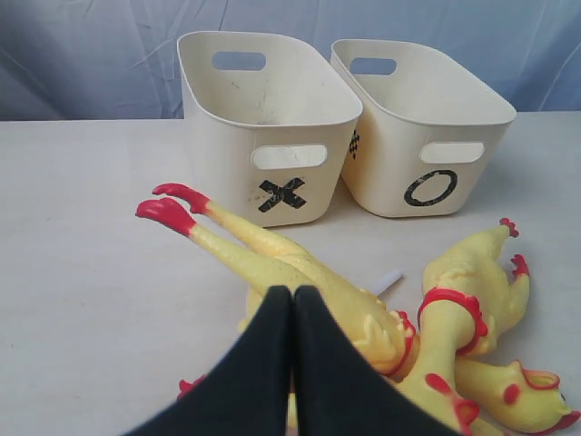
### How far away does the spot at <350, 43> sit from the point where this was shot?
644 mm

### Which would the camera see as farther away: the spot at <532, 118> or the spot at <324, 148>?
The spot at <532, 118>

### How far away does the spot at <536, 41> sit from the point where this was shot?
963 mm

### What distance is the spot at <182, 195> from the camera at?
347 mm

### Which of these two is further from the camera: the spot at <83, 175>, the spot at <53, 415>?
The spot at <83, 175>

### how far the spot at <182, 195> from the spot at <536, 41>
928 mm

